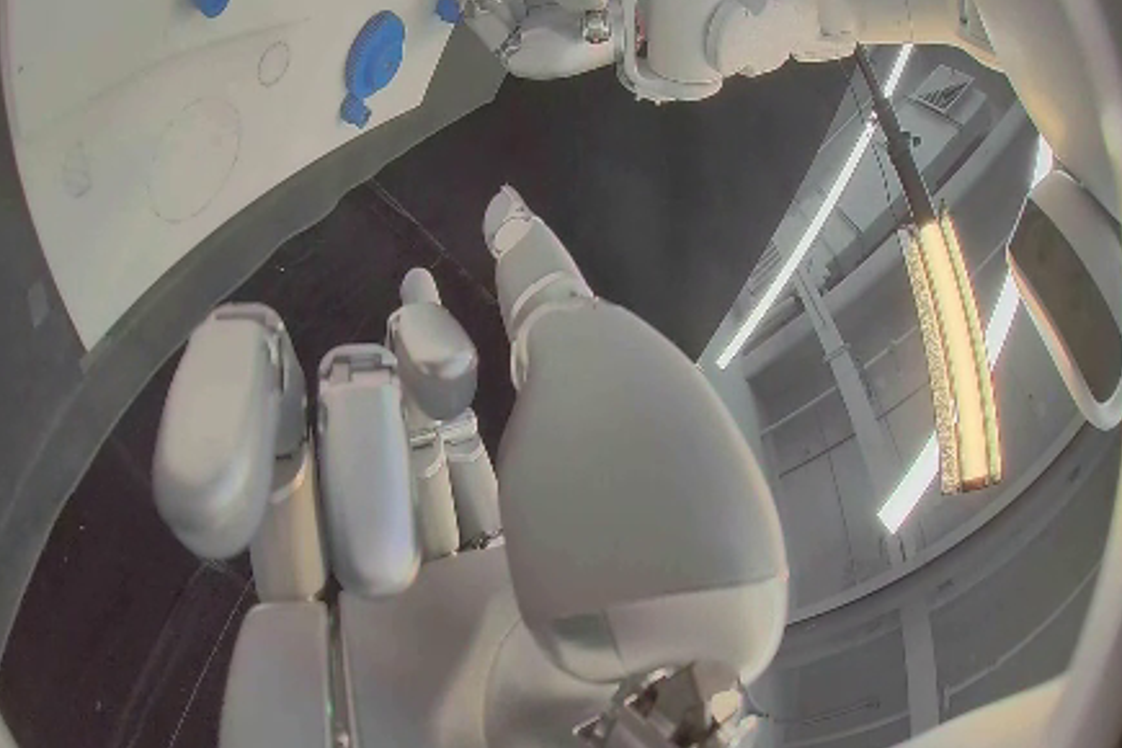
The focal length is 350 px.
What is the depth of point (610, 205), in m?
1.056
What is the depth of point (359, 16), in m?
0.187
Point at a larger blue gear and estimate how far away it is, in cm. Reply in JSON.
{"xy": [375, 58], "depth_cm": 21.5}
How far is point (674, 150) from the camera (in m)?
1.006
